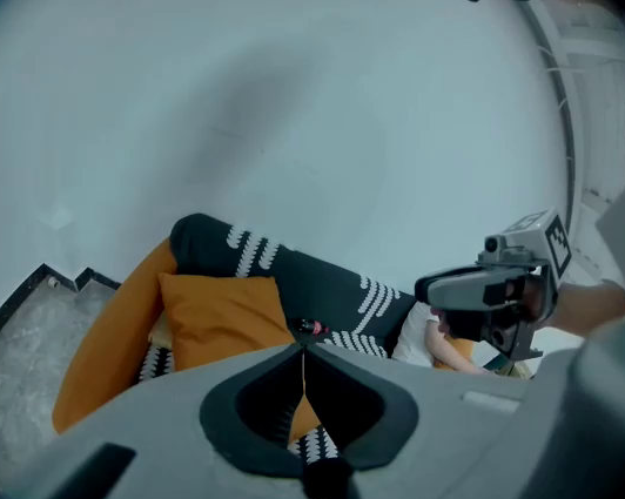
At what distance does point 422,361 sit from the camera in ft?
2.68

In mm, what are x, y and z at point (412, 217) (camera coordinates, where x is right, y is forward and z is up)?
(434, 712, 140)

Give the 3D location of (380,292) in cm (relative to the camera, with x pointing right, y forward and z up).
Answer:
(34.7, 86.3, -22.0)

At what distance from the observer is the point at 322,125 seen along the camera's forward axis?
484 millimetres

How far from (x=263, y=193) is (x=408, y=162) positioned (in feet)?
1.75

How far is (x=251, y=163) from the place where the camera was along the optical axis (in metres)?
0.51

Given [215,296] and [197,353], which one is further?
[215,296]

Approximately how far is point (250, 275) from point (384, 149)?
0.65 m

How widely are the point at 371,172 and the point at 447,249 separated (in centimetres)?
65.8

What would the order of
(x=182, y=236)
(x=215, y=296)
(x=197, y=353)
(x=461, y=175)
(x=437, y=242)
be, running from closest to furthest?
(x=197, y=353) < (x=215, y=296) < (x=182, y=236) < (x=461, y=175) < (x=437, y=242)

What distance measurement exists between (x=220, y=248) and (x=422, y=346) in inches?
44.23

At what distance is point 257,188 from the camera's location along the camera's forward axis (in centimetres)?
55.1

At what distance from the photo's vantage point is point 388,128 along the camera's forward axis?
1.680 feet

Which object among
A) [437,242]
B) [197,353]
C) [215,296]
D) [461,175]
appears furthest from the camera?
[437,242]

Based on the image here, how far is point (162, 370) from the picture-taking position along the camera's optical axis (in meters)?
0.32

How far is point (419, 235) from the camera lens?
769 millimetres

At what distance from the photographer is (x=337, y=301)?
781 millimetres

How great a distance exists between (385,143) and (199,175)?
2.046ft

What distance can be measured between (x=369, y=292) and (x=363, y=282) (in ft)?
0.22

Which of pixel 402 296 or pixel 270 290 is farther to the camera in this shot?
pixel 402 296

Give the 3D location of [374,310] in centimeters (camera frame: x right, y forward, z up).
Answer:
(32.6, 87.4, -31.8)

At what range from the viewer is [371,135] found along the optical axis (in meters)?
0.52

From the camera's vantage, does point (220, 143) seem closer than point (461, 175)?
Yes
